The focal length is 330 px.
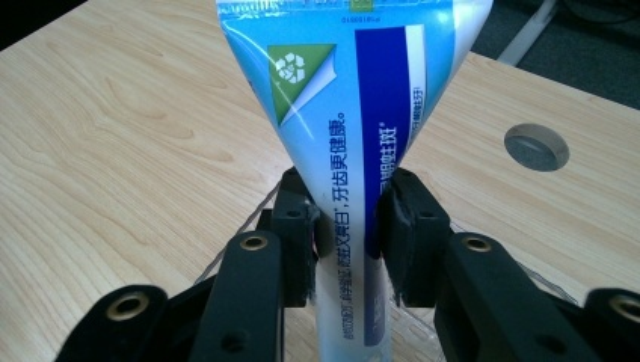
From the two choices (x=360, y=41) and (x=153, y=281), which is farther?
(x=153, y=281)

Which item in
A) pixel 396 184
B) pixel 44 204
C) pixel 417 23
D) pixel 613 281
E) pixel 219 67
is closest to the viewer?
pixel 417 23

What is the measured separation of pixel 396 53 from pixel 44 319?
283 millimetres

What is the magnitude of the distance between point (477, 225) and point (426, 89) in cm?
19.7

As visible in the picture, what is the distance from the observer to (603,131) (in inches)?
10.86

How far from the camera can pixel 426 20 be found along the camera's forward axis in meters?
0.069

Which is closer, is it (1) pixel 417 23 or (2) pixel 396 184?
(1) pixel 417 23

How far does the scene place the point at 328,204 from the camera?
85 millimetres

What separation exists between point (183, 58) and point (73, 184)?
17.1 centimetres

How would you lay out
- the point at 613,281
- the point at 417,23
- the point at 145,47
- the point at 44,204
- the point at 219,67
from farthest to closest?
the point at 145,47 → the point at 219,67 → the point at 44,204 → the point at 613,281 → the point at 417,23

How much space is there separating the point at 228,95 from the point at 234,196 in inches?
4.57

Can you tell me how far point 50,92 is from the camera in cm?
34.0

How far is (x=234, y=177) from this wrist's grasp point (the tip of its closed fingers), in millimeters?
180

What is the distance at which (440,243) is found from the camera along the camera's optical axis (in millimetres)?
76

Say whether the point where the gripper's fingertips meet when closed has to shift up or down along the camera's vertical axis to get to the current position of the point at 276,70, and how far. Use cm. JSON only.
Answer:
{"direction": "up", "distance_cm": 3.3}

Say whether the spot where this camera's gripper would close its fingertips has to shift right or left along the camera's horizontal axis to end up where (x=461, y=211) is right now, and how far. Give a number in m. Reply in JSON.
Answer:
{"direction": "right", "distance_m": 0.098}

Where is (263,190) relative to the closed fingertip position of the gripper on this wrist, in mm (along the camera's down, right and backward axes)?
(-1, -53, -152)

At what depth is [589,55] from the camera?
1226mm

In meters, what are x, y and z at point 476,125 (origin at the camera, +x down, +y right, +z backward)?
(-0.049, 0.138, -0.286)

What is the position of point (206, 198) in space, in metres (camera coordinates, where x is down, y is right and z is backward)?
(0.013, -0.091, -0.264)

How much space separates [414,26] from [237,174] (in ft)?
0.737

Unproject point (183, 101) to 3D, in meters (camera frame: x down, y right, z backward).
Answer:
(-0.079, -0.133, -0.322)

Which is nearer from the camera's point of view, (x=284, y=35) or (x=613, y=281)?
(x=284, y=35)

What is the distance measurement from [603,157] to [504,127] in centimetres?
7.6

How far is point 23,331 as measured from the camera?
0.220 m

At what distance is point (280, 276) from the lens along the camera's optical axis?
0.064 meters

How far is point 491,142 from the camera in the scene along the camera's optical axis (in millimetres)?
277
